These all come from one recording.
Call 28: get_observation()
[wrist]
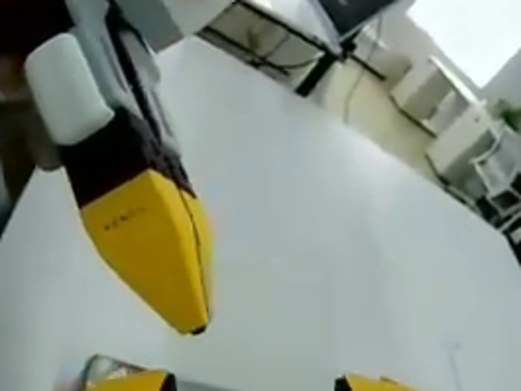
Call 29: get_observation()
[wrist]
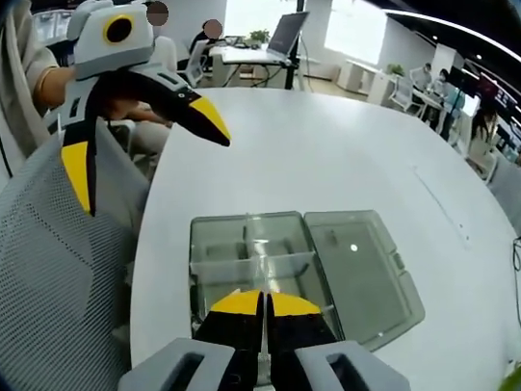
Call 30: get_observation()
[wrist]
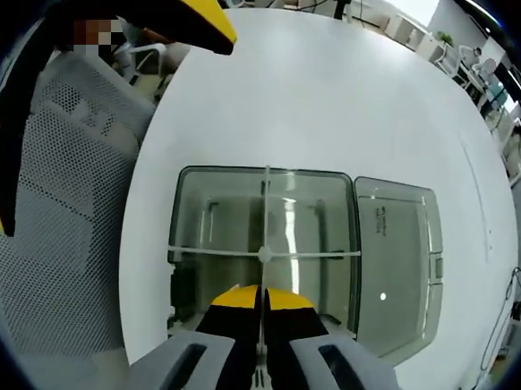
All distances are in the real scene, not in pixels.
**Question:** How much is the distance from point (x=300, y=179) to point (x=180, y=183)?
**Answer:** They're about 8 cm apart.

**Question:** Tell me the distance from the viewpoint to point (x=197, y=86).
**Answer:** The depth is 21 cm.

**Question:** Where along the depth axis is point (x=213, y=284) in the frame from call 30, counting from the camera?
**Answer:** The camera is 13 cm from point (x=213, y=284) in the frame from call 30.

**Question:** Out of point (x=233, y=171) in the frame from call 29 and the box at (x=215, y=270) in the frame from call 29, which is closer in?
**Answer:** The box at (x=215, y=270) in the frame from call 29 is closest.

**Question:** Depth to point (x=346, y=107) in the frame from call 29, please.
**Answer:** Roughly 65 cm from the viewpoint.

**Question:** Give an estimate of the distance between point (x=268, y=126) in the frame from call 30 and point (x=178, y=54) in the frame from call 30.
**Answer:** Looks like 90 cm.

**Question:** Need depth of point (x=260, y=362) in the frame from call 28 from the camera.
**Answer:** Maybe 34 cm.

